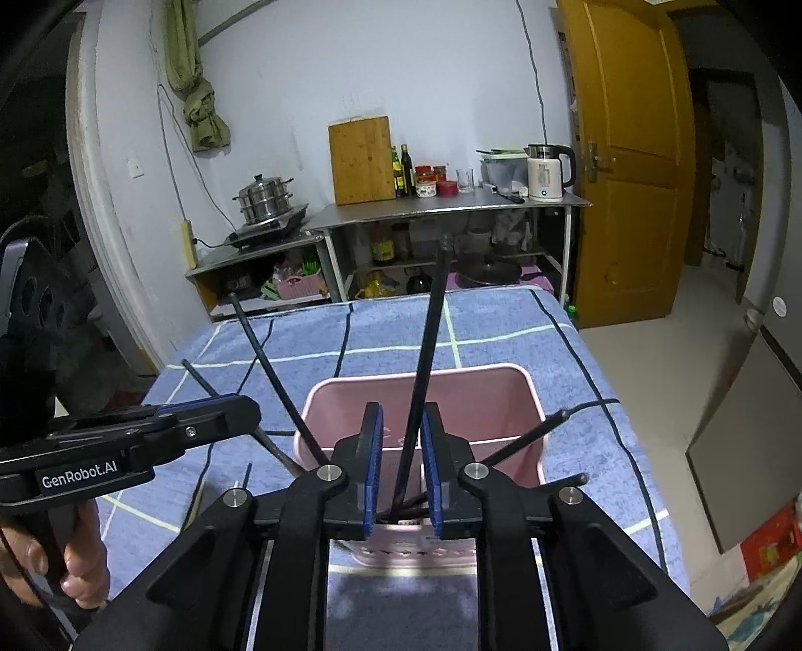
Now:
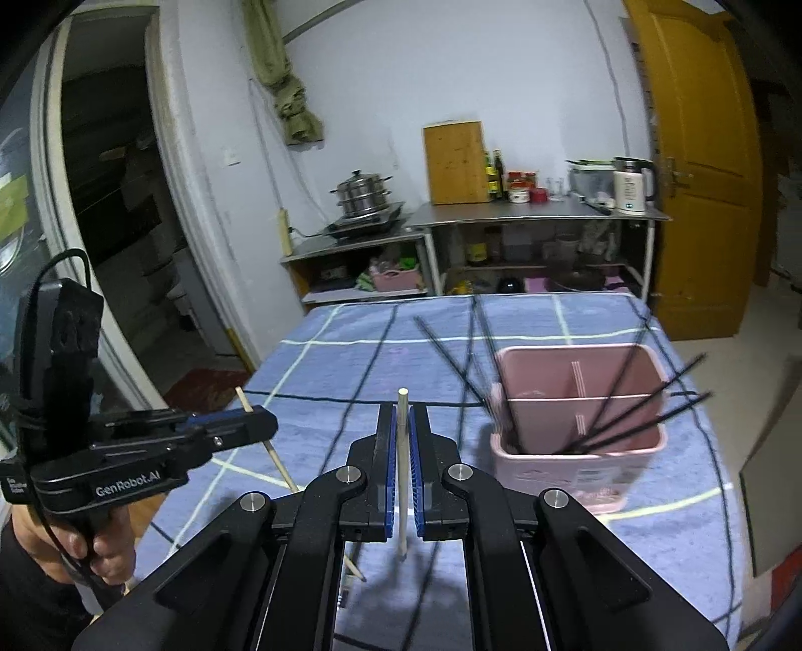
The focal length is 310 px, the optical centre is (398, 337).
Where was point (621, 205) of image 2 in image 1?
[535, 193]
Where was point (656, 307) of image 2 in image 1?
[577, 294]
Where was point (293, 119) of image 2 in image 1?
[201, 124]
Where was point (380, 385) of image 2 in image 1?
hidden
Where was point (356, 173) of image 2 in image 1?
[258, 177]
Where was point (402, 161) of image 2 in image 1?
[307, 162]
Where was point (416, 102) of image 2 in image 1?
[323, 100]
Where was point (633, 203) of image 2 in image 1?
[548, 190]
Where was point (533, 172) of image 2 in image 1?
[442, 164]
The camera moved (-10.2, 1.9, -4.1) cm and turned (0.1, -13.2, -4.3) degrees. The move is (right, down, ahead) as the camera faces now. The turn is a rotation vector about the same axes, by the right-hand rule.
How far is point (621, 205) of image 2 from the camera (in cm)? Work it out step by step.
Same point in image 1: (535, 193)
Lens distortion: too large to triangulate
Estimated depth ≈ 92.9 cm
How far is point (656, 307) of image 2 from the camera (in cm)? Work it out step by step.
Same point in image 1: (577, 294)
Lens distortion: too large to triangulate
Estimated depth ≈ 114.7 cm
